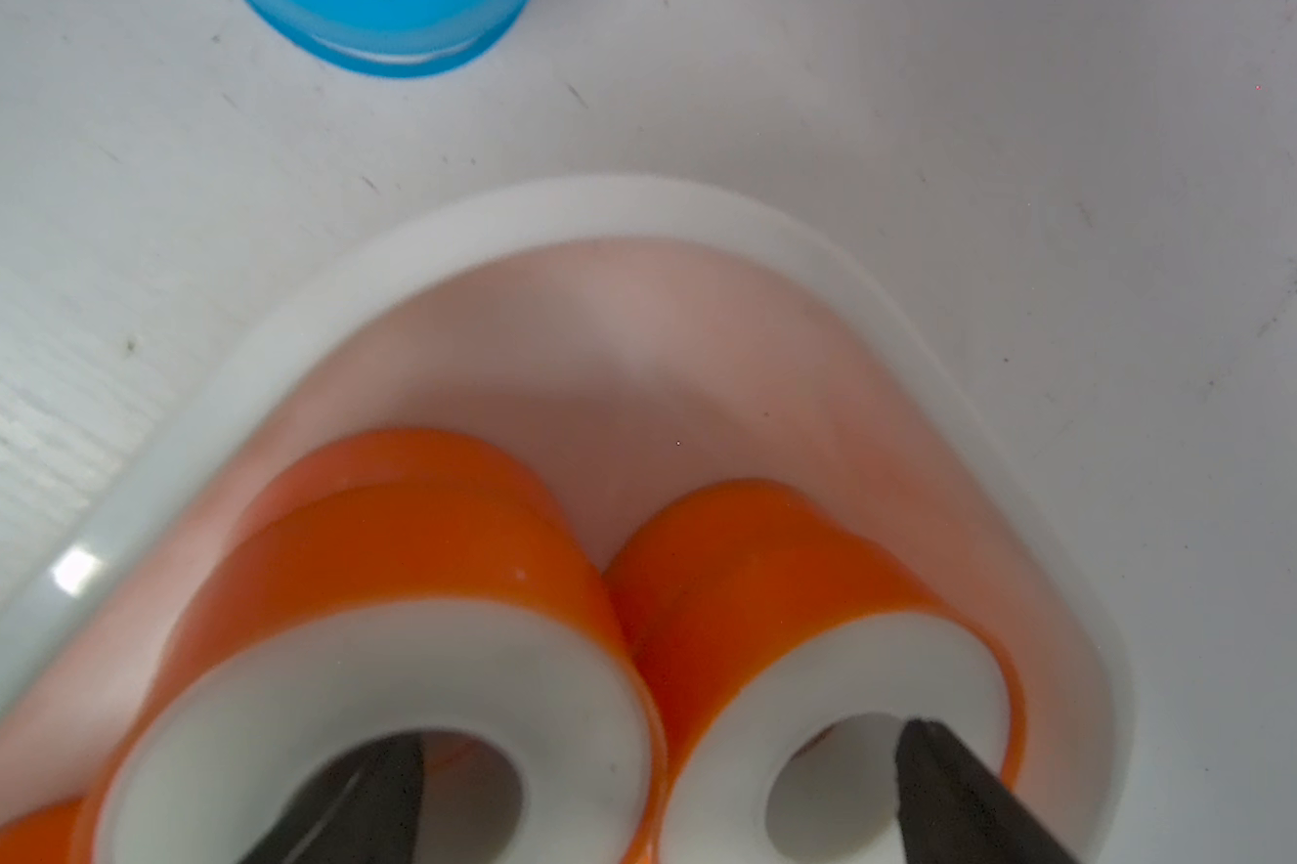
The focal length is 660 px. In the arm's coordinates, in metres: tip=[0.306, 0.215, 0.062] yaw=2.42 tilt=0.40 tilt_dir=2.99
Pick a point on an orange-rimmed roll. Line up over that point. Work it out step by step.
Orange-rimmed roll: at (799, 645)
Spot straight below the gripper: (647, 753)
Offset right in the image ≈ 0.025 m
Offset up in the image ≈ 0.013 m
Image right, in the arm's axes = (cos(yaw), sin(yaw)) = (cos(2.42), sin(2.42)) = (-0.751, 0.661)
Image up, in the arm's axes = (-sin(yaw), cos(yaw)) = (-0.661, -0.751)
Move = offset right × image right + offset up × image up = 0.025 × (-0.751, 0.661) + 0.013 × (-0.661, -0.751) = (-0.027, 0.007) m
Goal = tip + move = (0.306, 0.215) + (-0.027, 0.007) = (0.279, 0.222) m
Length of the move = √((-0.027)² + 0.007²) = 0.028 m
Lined up already (within 0.02 m)? 0.028 ≥ 0.02, so no
